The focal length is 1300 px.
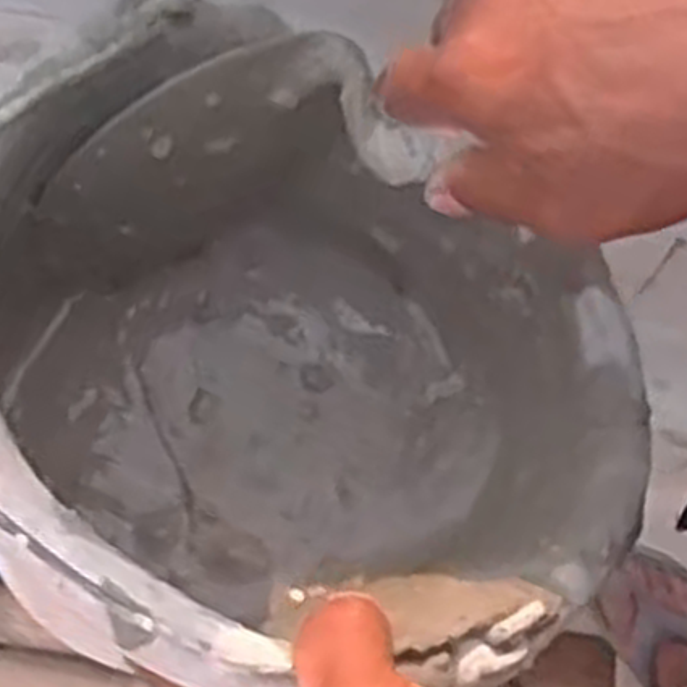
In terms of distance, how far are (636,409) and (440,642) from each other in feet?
0.427

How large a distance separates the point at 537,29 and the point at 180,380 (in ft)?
0.773

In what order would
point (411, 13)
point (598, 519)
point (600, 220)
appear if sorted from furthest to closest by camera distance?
1. point (411, 13)
2. point (598, 519)
3. point (600, 220)

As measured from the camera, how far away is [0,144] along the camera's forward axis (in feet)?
1.303

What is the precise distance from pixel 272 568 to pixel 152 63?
0.189 metres

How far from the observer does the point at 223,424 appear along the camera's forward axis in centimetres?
50.0

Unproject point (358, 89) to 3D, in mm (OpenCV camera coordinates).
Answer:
(5, -83, 425)

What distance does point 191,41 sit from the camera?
45.8 centimetres

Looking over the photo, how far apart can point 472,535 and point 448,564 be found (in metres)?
0.014

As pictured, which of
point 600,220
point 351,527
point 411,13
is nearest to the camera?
point 600,220

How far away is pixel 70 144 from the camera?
44.8cm

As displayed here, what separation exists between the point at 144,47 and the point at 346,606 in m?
0.209

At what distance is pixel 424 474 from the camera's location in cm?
49.7

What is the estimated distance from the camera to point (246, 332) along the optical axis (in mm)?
522

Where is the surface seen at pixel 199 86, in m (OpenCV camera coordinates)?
(-0.047, -0.084, 0.425)

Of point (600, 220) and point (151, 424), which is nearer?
point (600, 220)

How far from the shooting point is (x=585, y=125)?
1.082 ft

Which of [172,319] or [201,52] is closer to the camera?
[201,52]

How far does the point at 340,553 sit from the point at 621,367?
0.125 metres

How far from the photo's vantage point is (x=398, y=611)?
396 mm

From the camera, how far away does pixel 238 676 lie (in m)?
0.345

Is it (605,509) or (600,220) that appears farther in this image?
(605,509)

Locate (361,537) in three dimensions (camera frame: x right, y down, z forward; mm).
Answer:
(7, 73, 488)
